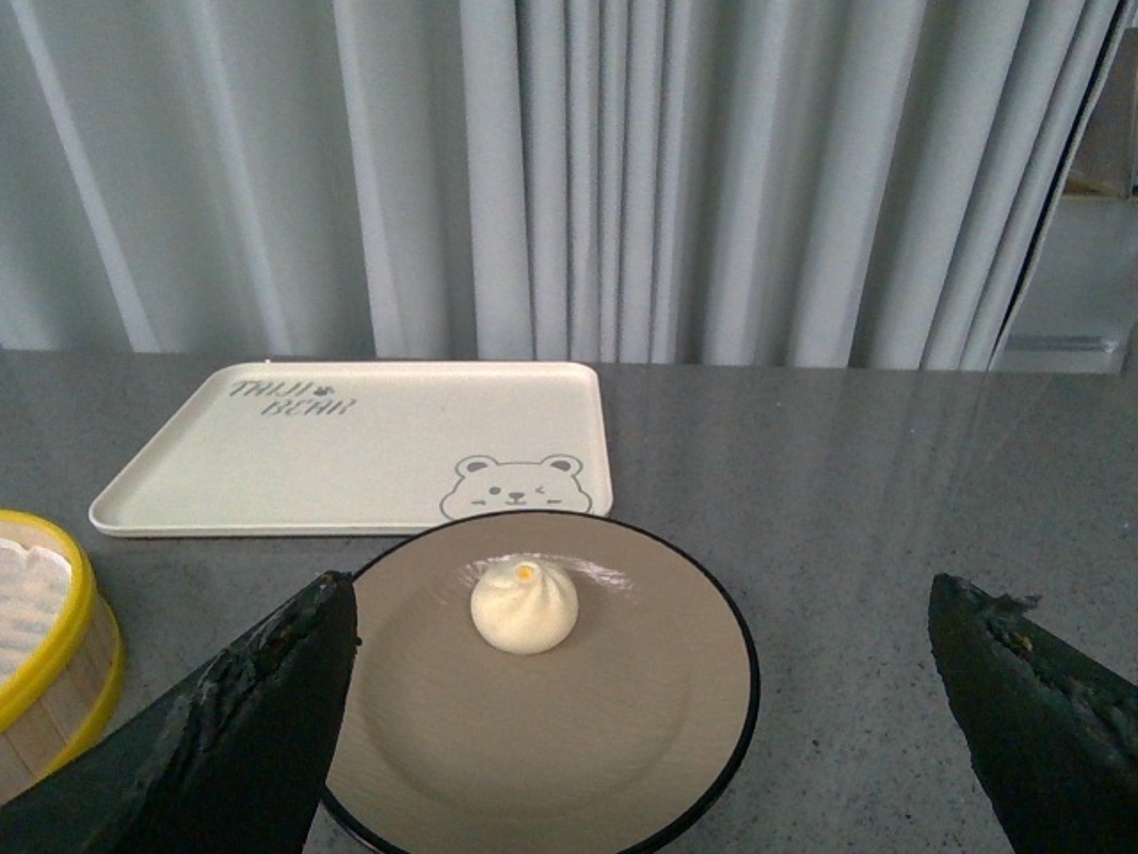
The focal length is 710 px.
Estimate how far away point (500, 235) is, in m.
0.681
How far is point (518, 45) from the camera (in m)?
0.598
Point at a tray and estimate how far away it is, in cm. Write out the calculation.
Position in the image: (290, 449)
Edges: (140, 450), (604, 446)
Apparent size = √((604 − 140)² + (450 − 446)²) = 464 px
True size ≈ 38.1 cm
Distance from the camera = focal length × true size ÷ apparent size = 710 × 38.1 ÷ 464 = 58.3 cm
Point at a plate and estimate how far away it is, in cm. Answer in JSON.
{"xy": [598, 742], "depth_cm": 33.8}
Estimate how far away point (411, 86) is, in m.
0.628
